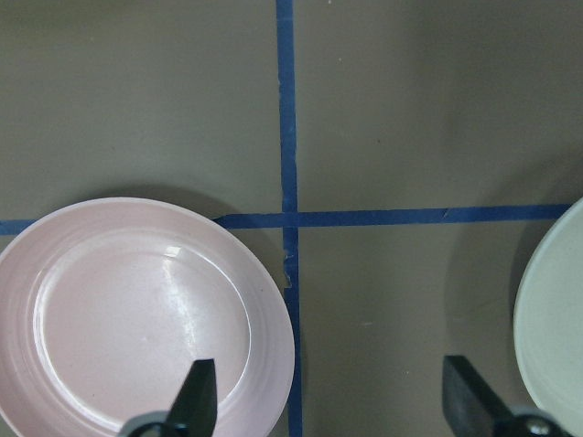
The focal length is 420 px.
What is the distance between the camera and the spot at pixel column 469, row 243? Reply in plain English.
The spot at pixel column 469, row 243 lies at roughly 0.277 metres from the camera.
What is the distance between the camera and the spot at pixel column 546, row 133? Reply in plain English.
The spot at pixel column 546, row 133 lies at roughly 0.262 metres from the camera.
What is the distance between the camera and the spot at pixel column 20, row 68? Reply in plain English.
The spot at pixel column 20, row 68 lies at roughly 0.258 metres from the camera.
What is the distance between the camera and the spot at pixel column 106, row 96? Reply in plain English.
The spot at pixel column 106, row 96 lies at roughly 0.261 metres from the camera.
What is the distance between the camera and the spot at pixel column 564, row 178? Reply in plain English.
The spot at pixel column 564, row 178 lies at roughly 0.267 metres from the camera.
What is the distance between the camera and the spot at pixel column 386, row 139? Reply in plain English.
The spot at pixel column 386, row 139 lies at roughly 0.264 metres from the camera.
